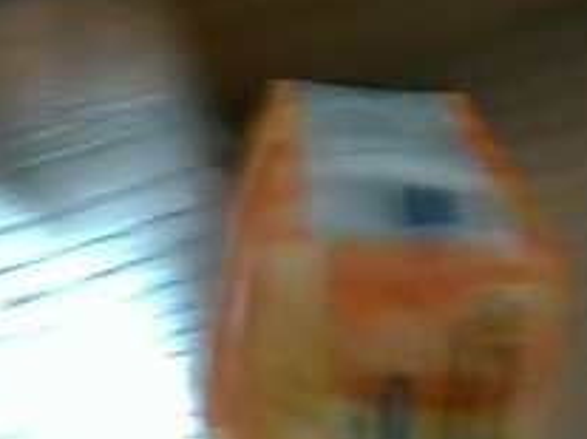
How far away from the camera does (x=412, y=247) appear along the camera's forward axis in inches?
3.40

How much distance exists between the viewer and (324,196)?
9.5 cm

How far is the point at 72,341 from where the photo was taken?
13.1 centimetres

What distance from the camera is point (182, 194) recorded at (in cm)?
12.5

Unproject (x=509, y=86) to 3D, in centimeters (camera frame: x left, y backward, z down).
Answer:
(-2.9, -12.7, -1.8)

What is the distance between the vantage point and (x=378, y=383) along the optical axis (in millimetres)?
83

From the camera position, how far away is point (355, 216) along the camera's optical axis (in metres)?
0.091

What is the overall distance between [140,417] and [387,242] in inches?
2.60

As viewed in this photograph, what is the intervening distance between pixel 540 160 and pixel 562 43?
0.053ft

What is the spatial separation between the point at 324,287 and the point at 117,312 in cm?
5.5

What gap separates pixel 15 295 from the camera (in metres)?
0.127

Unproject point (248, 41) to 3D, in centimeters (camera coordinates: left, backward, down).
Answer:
(0.6, -11.9, -2.3)

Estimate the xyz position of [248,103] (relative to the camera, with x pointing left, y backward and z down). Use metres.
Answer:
(0.006, -0.122, -0.015)

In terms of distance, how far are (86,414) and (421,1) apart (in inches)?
3.00

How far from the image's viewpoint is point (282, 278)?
0.086 metres

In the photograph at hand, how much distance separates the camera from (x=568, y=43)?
12.6 centimetres

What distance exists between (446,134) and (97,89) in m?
0.045
